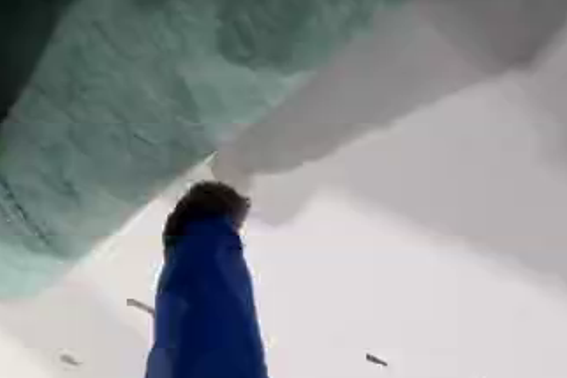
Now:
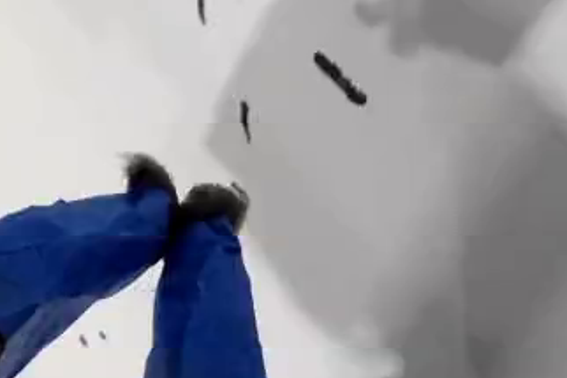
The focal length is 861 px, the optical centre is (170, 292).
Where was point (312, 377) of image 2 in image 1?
out of view
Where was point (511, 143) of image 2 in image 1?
out of view
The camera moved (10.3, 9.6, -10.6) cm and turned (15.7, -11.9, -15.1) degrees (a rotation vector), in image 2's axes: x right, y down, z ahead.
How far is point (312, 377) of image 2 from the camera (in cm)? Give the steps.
In image 1: out of view, so can't triangulate
Estimated depth ~ 20.0 cm
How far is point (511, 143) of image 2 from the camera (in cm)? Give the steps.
In image 1: out of view, so can't triangulate
Estimated depth ~ 15.4 cm
